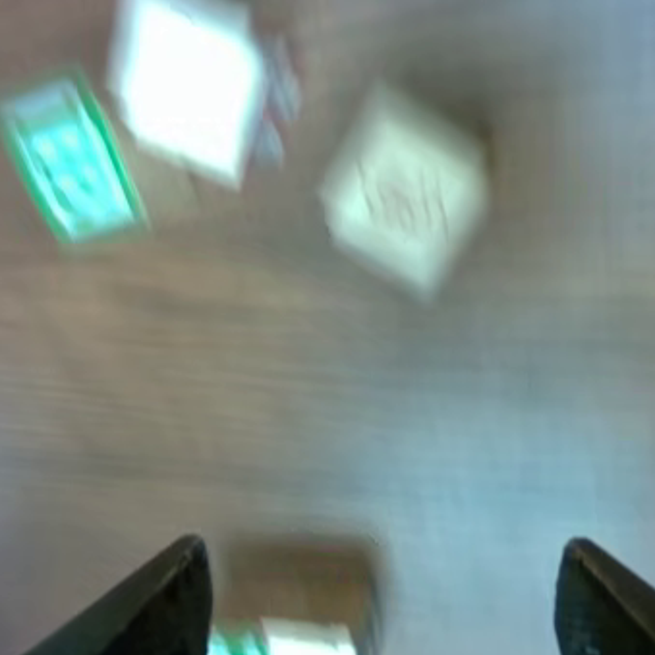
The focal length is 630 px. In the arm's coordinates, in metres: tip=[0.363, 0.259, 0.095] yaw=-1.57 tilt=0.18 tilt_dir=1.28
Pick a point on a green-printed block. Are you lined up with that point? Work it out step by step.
Green-printed block: at (53, 122)
Going straight down, the gripper lands at: (440, 335)
Error right in the image ~ -0.098 m
Error up in the image ~ 0.060 m
Image right, in the arm's axes = (cos(yaw), sin(yaw)) = (cos(-1.57), sin(-1.57)) = (0.001, -1.000)
Image up, in the arm's axes = (-sin(yaw), cos(yaw)) = (1.000, 0.001)
Move = error right * image right + error up * image up = -0.098 * (0.001, -1.000) + 0.060 * (1.000, 0.001) = (0.060, 0.098) m
Target = tip + move = (0.363, 0.259) + (0.060, 0.098) = (0.423, 0.357) m
Distance to move = sqrt(0.060**2 + 0.098**2) = 0.115 m
Lined up (within 0.02 m)? 0.115 >= 0.02, so no
